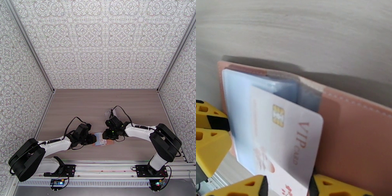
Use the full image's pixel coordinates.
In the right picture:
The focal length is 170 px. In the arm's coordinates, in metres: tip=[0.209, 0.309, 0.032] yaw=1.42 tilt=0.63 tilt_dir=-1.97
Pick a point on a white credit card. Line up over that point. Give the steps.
White credit card: pixel (292, 144)
Going straight down, the gripper lands at: (297, 180)
Error right in the image ≈ -0.005 m
Error up in the image ≈ 0.026 m
Image right, in the arm's axes = (cos(yaw), sin(yaw)) = (cos(1.42), sin(1.42)) = (0.150, 0.989)
Image up, in the arm's axes = (-sin(yaw), cos(yaw)) = (-0.989, 0.150)
Move = error right × image right + error up × image up = -0.005 × (0.150, 0.989) + 0.026 × (-0.989, 0.150) = (-0.026, -0.001) m
Target = tip + move = (0.209, 0.309) + (-0.026, -0.001) = (0.183, 0.308) m
Distance to move = √((-0.026)² + (-0.001)²) = 0.026 m
Lined up to begin with (within 0.02 m)? 0.026 ≥ 0.02, so no
